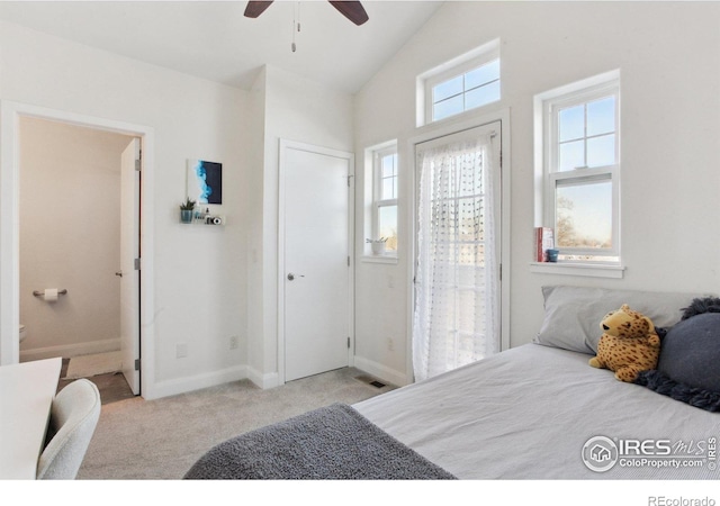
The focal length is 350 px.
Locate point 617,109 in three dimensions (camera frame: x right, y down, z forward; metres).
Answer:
(1.48, -0.82, 2.04)

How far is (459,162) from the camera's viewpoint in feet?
8.88

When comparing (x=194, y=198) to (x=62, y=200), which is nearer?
(x=194, y=198)

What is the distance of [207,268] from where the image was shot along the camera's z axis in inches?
124

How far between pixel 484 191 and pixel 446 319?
1.02 metres

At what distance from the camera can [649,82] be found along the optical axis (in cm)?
182

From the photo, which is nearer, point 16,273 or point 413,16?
point 16,273

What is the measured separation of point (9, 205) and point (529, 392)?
3208 mm

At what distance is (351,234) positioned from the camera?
3670 millimetres

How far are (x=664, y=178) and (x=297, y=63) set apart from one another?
280cm

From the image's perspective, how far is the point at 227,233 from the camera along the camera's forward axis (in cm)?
326

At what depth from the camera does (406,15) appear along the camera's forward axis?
289cm

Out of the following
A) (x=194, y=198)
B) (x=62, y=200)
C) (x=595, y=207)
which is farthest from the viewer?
(x=62, y=200)

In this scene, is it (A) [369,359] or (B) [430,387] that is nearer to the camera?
(B) [430,387]

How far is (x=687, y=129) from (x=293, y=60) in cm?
279

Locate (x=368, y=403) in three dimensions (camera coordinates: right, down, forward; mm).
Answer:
(30, 527, 1245)

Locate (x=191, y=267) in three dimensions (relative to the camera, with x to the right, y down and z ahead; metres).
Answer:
(-1.45, 0.12, 3.07)

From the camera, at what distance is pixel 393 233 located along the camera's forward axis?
3.45m

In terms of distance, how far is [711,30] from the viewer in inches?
64.8

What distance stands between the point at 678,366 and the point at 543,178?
4.46 ft

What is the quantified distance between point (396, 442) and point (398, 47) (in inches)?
128

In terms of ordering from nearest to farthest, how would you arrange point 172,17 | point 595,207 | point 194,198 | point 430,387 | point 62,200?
point 430,387
point 595,207
point 172,17
point 194,198
point 62,200

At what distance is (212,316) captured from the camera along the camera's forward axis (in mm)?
3172
